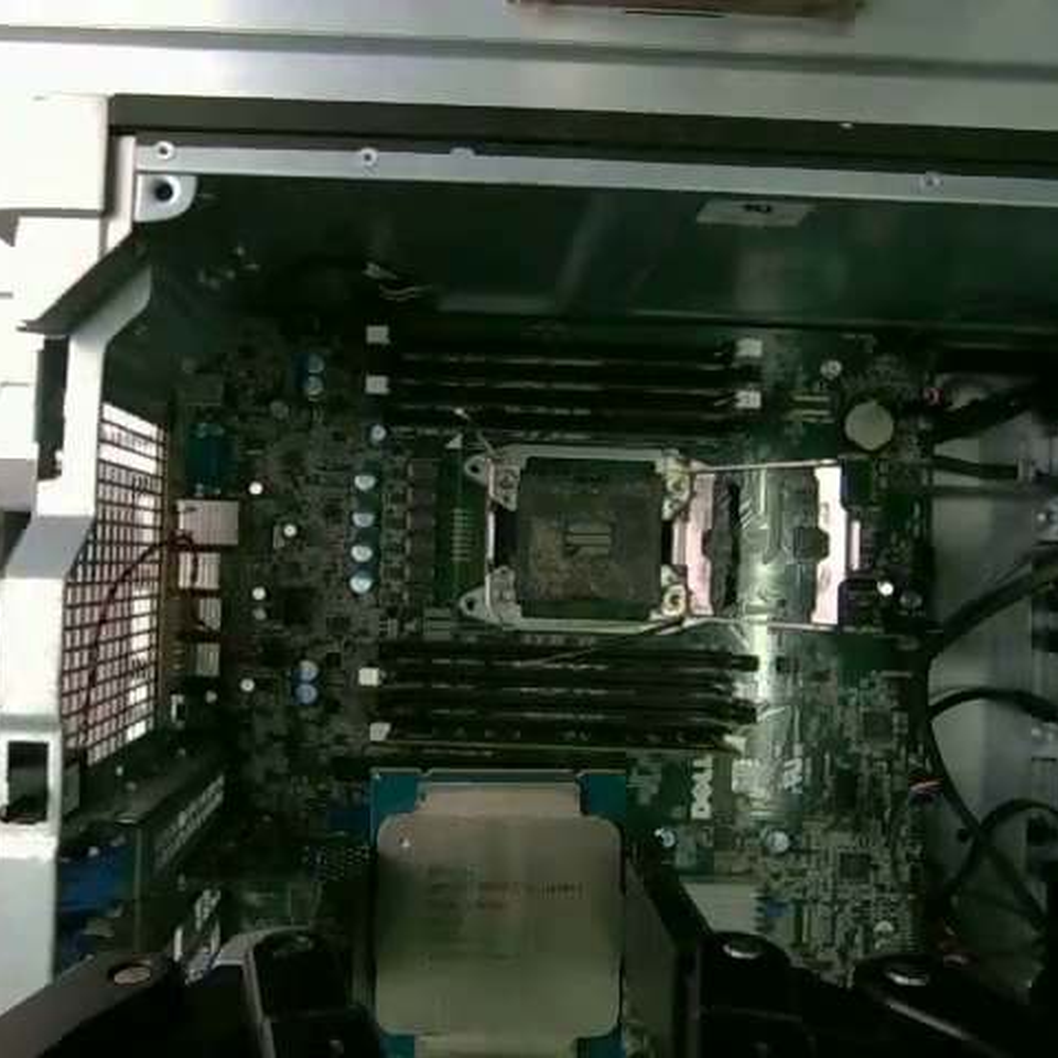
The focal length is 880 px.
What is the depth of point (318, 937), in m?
0.111
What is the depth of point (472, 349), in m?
0.359
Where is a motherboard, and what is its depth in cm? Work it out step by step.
Location: (490, 545)
Opposite edges: (179, 632), (897, 657)
Size in pixels = sqrt((897 - 179)^2 + (657 - 632)^2) = 718 px
Actual size: about 29.1 cm
Distance from the camera = focal length * actual size / size in pixels = 880 * 29.1 / 718 = 35.7 cm
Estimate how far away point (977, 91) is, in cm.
38.7
